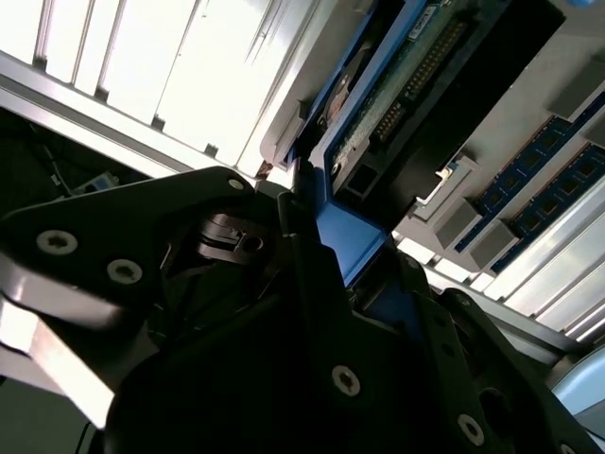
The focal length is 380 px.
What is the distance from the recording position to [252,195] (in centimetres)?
11.3

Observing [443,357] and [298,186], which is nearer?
[443,357]

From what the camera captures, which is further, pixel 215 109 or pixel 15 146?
pixel 15 146

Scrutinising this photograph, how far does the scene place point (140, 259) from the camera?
71mm

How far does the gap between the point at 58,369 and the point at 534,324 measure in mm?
392

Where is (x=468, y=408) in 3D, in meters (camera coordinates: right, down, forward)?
(0.031, 0.034, 0.070)

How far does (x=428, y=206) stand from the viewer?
0.270 m

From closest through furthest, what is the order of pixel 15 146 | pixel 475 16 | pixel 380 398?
pixel 380 398 < pixel 475 16 < pixel 15 146

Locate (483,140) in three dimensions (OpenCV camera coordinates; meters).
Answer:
(0.125, -0.058, 0.255)

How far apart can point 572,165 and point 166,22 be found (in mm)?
284

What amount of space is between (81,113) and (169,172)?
0.070 m

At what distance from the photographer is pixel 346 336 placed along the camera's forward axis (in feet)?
0.241

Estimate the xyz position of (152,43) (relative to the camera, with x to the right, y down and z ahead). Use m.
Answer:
(-0.093, -0.114, 0.233)

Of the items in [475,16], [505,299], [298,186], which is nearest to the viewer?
[475,16]

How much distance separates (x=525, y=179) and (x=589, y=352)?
23.4 cm

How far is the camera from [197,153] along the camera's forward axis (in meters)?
0.268

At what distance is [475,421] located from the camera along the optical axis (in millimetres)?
68

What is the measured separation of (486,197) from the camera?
0.268m

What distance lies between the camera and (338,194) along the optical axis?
113 millimetres

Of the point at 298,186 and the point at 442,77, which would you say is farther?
the point at 298,186

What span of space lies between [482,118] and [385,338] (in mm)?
61

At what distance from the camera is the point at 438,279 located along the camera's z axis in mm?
323

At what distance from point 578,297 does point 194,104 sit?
14.15 inches
